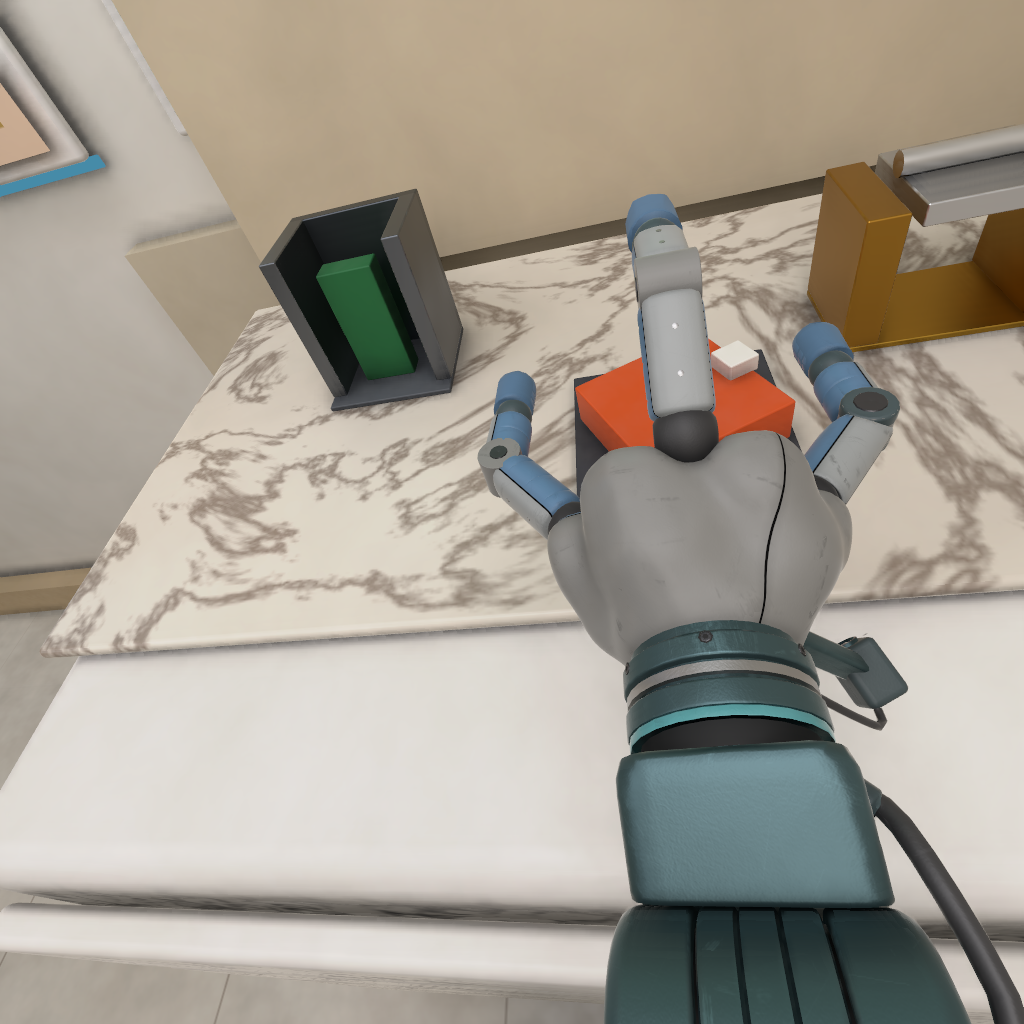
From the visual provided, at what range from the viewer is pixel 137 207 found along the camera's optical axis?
1.067 meters

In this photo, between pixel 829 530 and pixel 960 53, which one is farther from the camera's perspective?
pixel 960 53

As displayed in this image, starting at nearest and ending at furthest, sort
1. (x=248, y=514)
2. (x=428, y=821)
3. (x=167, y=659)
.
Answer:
(x=428, y=821) < (x=167, y=659) < (x=248, y=514)

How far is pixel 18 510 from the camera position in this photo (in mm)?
1787

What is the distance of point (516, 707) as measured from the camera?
0.442 m

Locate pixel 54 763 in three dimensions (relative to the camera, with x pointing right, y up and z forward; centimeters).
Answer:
(-40.0, -22.0, 50.6)

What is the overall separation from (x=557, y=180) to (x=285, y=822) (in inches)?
34.98

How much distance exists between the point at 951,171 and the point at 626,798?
61.9 cm

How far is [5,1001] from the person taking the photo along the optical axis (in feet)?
4.181

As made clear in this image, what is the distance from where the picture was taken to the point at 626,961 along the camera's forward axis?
0.427 ft

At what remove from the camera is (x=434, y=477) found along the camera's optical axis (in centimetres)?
61.1

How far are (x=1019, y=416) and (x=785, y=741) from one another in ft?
1.682

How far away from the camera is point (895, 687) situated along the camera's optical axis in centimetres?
23.4

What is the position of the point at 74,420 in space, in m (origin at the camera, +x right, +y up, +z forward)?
(-1.123, 0.235, 1.485)

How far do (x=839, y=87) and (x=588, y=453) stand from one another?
0.654 meters

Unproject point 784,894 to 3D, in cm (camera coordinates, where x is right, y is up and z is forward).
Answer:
(6.5, -9.1, 13.7)

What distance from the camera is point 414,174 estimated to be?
87.9 centimetres

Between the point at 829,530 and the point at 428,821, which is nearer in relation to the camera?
the point at 829,530

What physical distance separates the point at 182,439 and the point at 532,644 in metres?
0.588

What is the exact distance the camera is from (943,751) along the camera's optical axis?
0.360 meters

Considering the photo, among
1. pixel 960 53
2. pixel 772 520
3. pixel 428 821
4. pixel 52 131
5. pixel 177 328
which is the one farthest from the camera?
pixel 177 328

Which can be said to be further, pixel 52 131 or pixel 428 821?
pixel 52 131

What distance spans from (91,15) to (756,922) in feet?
4.248
